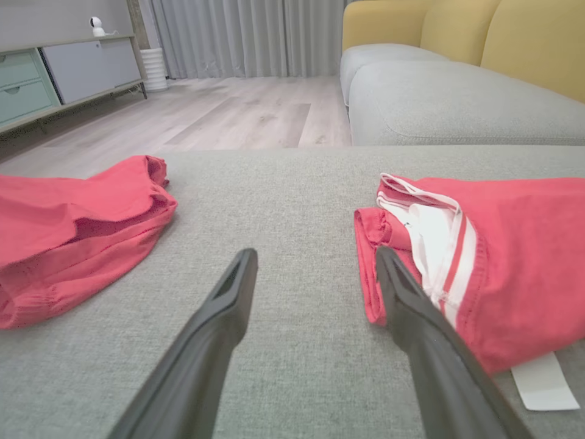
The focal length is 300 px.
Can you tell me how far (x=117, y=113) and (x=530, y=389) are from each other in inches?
107.64

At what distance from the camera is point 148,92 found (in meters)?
2.978

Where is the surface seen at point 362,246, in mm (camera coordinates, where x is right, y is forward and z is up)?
(50, 210, -19)

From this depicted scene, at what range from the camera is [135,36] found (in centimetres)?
254.1

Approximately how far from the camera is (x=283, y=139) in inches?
63.78

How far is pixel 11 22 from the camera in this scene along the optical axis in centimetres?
187.9

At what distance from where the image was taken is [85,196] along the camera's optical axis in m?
0.254

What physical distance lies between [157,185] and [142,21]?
331.4cm

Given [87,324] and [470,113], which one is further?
[470,113]

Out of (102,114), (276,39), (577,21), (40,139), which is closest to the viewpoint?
(577,21)

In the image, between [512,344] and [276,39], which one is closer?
[512,344]

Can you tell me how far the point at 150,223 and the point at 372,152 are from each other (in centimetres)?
26.7

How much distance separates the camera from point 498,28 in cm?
122.1

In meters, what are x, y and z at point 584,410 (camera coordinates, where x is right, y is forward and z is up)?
(0.136, 0.118, -0.089)

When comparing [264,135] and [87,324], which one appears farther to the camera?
[264,135]

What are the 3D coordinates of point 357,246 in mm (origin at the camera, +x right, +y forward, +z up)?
(47, 213, -19)

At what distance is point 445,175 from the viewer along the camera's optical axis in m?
0.295

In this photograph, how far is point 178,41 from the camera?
3464mm

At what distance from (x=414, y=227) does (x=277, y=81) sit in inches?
132.98

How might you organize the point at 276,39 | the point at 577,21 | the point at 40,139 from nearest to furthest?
1. the point at 577,21
2. the point at 40,139
3. the point at 276,39

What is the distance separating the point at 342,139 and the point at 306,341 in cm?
150.7

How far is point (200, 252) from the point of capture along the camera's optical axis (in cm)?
23.1

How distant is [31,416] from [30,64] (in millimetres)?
2196
